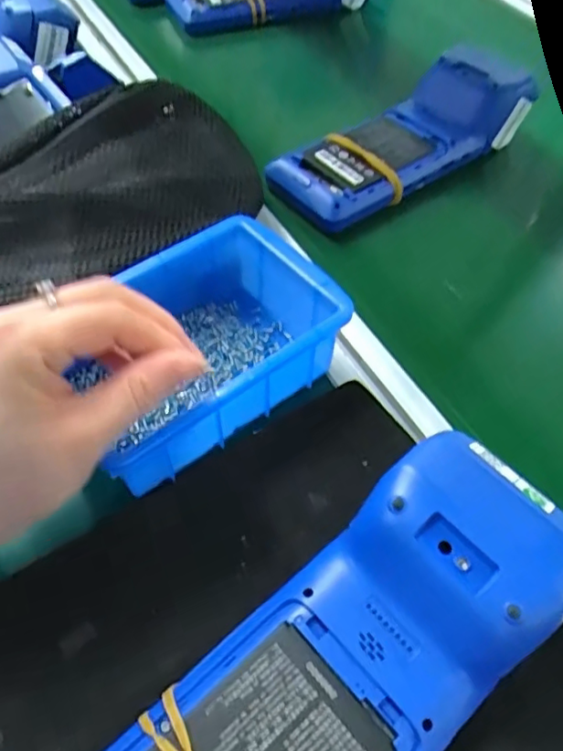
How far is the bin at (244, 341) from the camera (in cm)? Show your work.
Edges: (101, 464), (350, 299)
Real size ≈ 15.6 cm
Size in pixels = √((350 - 101)² + (464 - 299)²) = 299 px
Focal length ≈ 590 px
Distance from the camera = focal length · real size / size in pixels = 590 · 15.6 / 299 = 30.8 cm
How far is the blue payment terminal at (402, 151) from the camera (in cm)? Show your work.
Edges: (298, 211), (523, 68)
Real size ≈ 20.5 cm
Size in pixels = √((523 - 298)² + (211 - 68)²) = 267 px
Distance from the camera = focal length · real size / size in pixels = 590 · 20.5 / 267 = 45.3 cm
